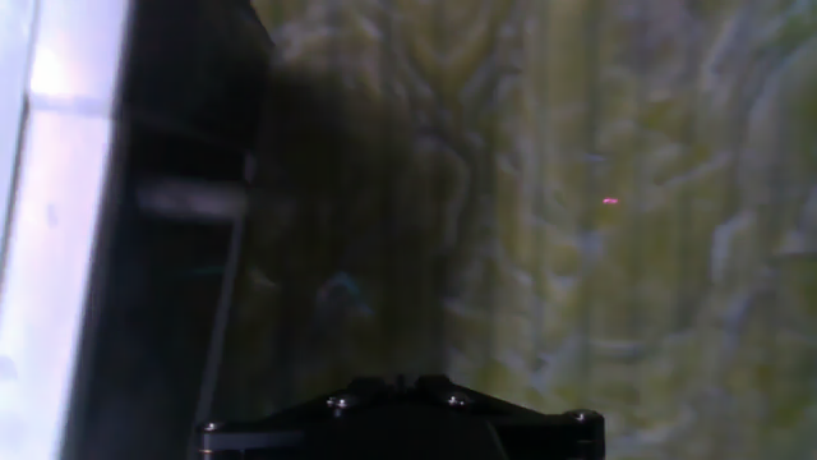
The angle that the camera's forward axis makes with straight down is 8 deg.
